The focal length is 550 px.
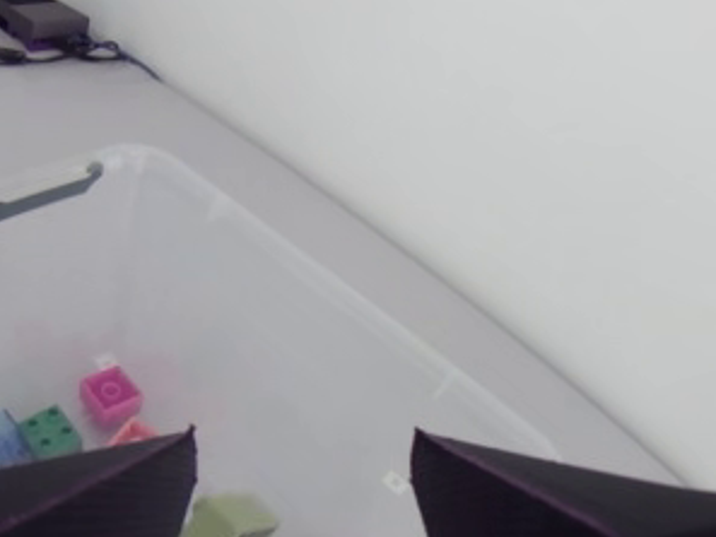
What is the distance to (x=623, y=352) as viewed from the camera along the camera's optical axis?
0.53m

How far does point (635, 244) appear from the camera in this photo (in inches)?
19.60

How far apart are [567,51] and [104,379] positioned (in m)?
0.49

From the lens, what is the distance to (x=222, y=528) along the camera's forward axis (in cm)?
19.3

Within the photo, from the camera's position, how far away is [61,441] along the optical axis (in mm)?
278

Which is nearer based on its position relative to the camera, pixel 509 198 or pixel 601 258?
pixel 601 258

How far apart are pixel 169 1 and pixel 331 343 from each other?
0.73m

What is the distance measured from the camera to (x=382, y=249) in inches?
24.96

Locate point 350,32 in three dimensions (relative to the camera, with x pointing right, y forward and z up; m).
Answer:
(-0.004, 0.609, 0.280)

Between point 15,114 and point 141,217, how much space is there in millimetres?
477

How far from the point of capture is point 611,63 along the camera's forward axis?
0.46 meters

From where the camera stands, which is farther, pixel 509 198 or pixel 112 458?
pixel 509 198

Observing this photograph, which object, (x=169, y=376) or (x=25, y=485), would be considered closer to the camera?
(x=25, y=485)

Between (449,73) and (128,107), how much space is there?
0.45 meters

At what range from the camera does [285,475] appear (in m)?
0.32

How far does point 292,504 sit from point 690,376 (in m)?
0.43

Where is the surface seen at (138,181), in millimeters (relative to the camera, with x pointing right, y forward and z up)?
(-120, 284, 49)

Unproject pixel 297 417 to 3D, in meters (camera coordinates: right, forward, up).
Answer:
(-0.032, 0.285, -0.080)

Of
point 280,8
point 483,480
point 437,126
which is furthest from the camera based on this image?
point 280,8

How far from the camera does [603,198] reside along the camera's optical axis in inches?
19.82

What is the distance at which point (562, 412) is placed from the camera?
525mm

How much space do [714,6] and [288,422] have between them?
49.7 cm

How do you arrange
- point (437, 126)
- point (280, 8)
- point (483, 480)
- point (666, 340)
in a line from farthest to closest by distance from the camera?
1. point (280, 8)
2. point (437, 126)
3. point (666, 340)
4. point (483, 480)
